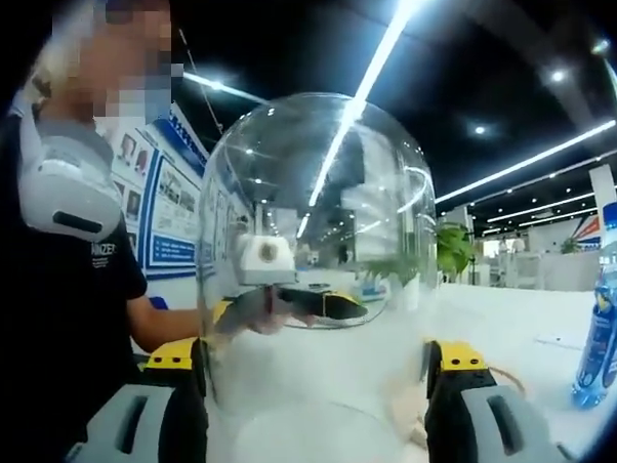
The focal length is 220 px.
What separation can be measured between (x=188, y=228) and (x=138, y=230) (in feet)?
3.50

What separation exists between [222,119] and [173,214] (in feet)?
5.10

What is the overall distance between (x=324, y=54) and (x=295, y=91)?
0.65 metres

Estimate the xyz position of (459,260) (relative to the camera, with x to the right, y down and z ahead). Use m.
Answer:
(0.441, 0.082, 0.521)

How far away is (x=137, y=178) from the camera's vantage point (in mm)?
1366

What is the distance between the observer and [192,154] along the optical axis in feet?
8.00

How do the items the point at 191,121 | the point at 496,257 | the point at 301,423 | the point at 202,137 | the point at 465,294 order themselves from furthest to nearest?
the point at 496,257 > the point at 202,137 > the point at 191,121 > the point at 465,294 > the point at 301,423

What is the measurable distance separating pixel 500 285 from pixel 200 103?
6.23 meters

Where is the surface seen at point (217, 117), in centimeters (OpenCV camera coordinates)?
(-129.8, -163.3, 260.2)

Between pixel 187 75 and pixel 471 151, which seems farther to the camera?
pixel 471 151

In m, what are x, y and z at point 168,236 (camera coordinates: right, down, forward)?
(-1.494, 0.036, 1.979)

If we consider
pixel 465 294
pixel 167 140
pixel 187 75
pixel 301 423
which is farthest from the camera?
pixel 167 140

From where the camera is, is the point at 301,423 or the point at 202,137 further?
the point at 202,137

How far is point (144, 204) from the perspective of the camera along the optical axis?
149.3 cm

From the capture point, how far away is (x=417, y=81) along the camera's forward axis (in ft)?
6.06

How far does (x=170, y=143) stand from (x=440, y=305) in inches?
101.73

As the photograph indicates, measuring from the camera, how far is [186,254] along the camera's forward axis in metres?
2.40

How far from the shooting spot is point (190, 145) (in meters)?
2.34

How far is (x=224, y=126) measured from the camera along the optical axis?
2.82 metres

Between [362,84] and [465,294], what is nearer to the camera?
[465,294]

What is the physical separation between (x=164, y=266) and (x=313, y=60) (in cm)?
265.0

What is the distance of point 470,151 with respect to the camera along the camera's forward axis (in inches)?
104.83

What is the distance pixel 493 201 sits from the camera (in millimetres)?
3698
